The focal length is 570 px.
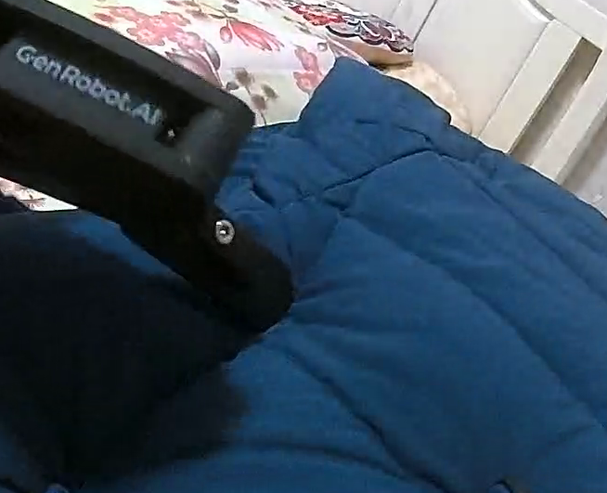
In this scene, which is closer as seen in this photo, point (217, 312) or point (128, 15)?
point (217, 312)

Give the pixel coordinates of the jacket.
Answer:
(372, 474)

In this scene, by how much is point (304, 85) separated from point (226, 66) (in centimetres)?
8.6

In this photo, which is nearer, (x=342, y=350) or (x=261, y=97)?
(x=342, y=350)

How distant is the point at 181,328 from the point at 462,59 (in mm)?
1223

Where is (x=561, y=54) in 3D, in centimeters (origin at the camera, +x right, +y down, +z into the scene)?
(53.2, -41.6, 106.7)

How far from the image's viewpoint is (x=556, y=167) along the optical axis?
3.687 feet

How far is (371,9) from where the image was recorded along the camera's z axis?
4.295 ft

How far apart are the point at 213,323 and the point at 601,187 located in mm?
1188

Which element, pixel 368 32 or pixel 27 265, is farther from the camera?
pixel 368 32

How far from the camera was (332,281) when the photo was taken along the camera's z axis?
15.1 centimetres

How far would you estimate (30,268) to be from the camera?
0.405 feet

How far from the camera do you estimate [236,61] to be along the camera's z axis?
45.5 centimetres

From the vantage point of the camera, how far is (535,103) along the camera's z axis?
112.8 centimetres

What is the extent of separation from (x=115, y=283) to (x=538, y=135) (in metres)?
1.185

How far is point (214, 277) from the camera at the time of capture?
0.122 meters

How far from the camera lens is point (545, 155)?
3.718 feet

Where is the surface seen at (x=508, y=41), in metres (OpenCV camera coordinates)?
(0.437, -0.455, 1.135)
